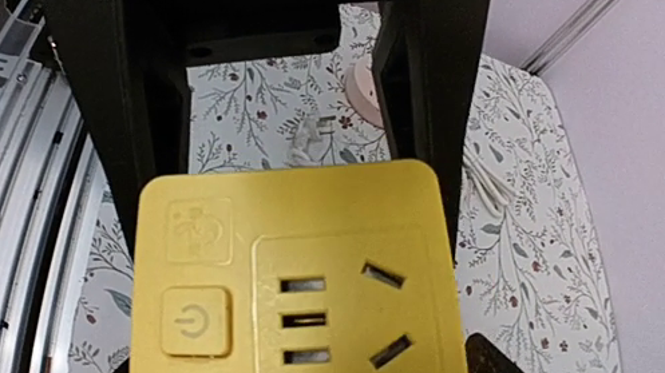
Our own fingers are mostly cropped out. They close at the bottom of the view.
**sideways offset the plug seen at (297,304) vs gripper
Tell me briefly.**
I'd say 0.3 cm to the left.

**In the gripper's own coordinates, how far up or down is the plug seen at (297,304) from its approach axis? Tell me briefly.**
Nudge it 3.0 cm up.

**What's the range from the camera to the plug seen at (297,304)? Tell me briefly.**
The plug seen at (297,304) sits about 7.3 cm away.

